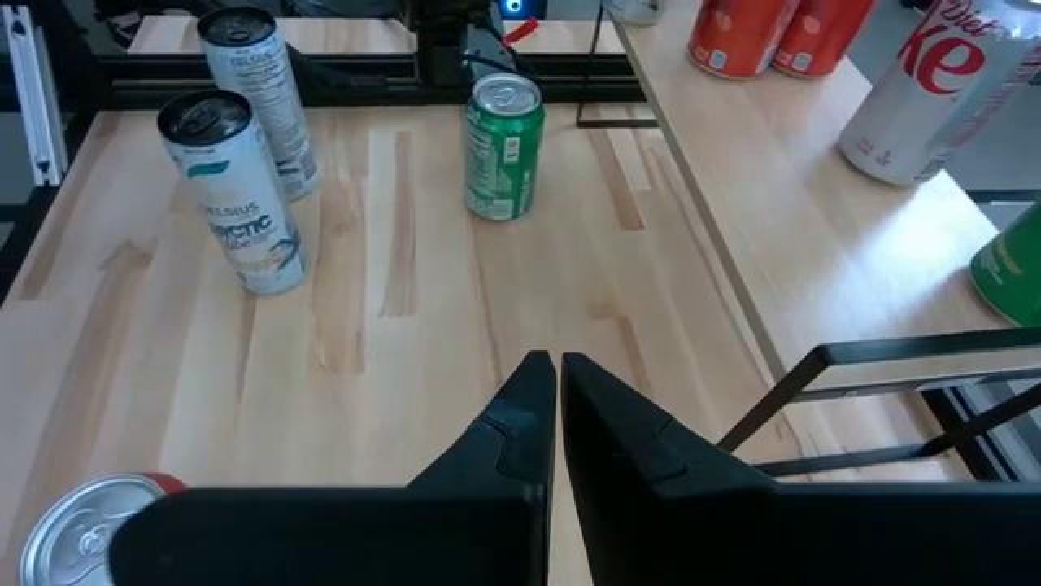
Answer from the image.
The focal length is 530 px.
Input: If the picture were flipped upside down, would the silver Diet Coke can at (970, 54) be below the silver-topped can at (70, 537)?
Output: yes
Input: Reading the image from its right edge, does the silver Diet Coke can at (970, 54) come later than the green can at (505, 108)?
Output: no
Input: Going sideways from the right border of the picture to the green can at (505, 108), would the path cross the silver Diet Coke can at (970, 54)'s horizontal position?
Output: yes
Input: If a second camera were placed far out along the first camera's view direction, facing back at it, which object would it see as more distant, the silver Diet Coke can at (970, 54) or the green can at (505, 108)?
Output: the silver Diet Coke can
